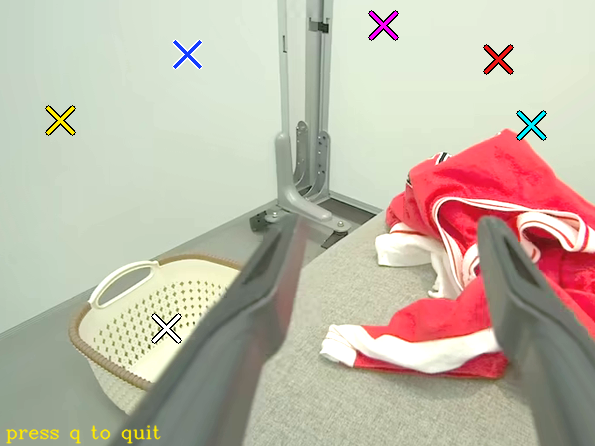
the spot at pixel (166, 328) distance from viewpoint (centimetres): 77
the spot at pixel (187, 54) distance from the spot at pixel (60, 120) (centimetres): 23
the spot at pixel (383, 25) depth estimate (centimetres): 87
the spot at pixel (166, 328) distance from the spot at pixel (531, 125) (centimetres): 74
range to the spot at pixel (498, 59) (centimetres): 73
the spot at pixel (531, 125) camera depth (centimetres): 74
